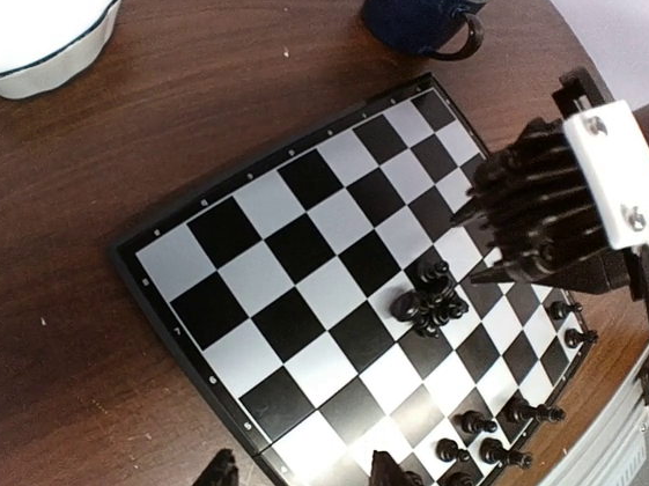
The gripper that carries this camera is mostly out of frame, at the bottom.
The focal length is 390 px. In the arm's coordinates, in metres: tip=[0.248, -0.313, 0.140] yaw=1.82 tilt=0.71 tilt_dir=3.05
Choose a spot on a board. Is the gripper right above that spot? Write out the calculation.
Board: pixel (268, 275)
Where the gripper would land: (247, 412)
Error right in the picture ≈ 0.011 m
Error up in the picture ≈ 0.076 m
Picture right, in the arm's axes = (cos(yaw), sin(yaw)) = (cos(1.82), sin(1.82)) = (-0.247, 0.969)
Picture up, in the arm's axes = (-sin(yaw), cos(yaw)) = (-0.969, -0.247)
Move = error right · picture right + error up · picture up = 0.011 · (-0.247, 0.969) + 0.076 · (-0.969, -0.247) = (-0.076, -0.008) m
Target = tip + move = (0.248, -0.313) + (-0.076, -0.008) = (0.172, -0.321) m
Distance to move = √((-0.076)² + (-0.008)²) = 0.076 m
Lined up (within 0.02 m)? 0.076 ≥ 0.02, so no
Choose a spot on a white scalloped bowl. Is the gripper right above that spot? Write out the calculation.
White scalloped bowl: pixel (19, 36)
Where the gripper would land: (247, 412)
Error right in the picture ≈ -0.192 m
Error up in the picture ≈ 0.247 m
Picture right, in the arm's axes = (cos(yaw), sin(yaw)) = (cos(1.82), sin(1.82)) = (-0.247, 0.969)
Picture up, in the arm's axes = (-sin(yaw), cos(yaw)) = (-0.969, -0.247)
Move = error right · picture right + error up · picture up = -0.192 · (-0.247, 0.969) + 0.247 · (-0.969, -0.247) = (-0.192, -0.247) m
Target = tip + move = (0.248, -0.313) + (-0.192, -0.247) = (0.056, -0.560) m
Distance to move = √((-0.192)² + (-0.247)²) = 0.313 m
Lined up (within 0.02 m)? 0.313 ≥ 0.02, so no
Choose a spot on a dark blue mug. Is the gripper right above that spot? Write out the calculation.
Dark blue mug: pixel (414, 15)
Where the gripper would land: (247, 412)
Error right in the picture ≈ 0.111 m
Error up in the picture ≈ 0.280 m
Picture right, in the arm's axes = (cos(yaw), sin(yaw)) = (cos(1.82), sin(1.82)) = (-0.247, 0.969)
Picture up, in the arm's axes = (-sin(yaw), cos(yaw)) = (-0.969, -0.247)
Move = error right · picture right + error up · picture up = 0.111 · (-0.247, 0.969) + 0.280 · (-0.969, -0.247) = (-0.299, 0.038) m
Target = tip + move = (0.248, -0.313) + (-0.299, 0.038) = (-0.051, -0.275) m
Distance to move = √((-0.299)² + 0.038²) = 0.301 m
Lined up (within 0.02 m)? 0.301 ≥ 0.02, so no
